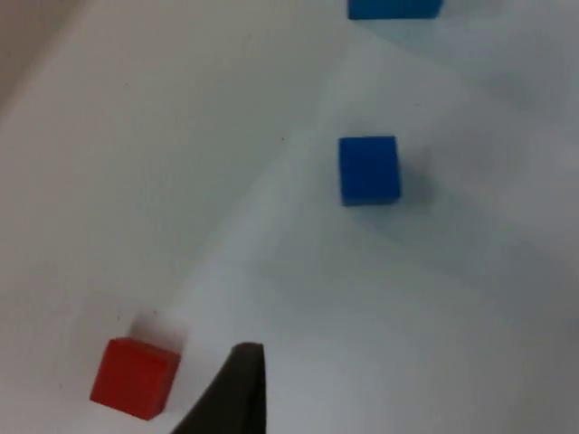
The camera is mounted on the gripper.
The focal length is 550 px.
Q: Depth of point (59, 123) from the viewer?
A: ~305 mm
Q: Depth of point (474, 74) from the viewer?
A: ~305 mm
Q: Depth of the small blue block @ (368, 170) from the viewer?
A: ~270 mm
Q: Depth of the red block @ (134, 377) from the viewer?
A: ~255 mm
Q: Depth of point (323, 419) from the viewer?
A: ~278 mm
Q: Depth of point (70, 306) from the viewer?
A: ~289 mm
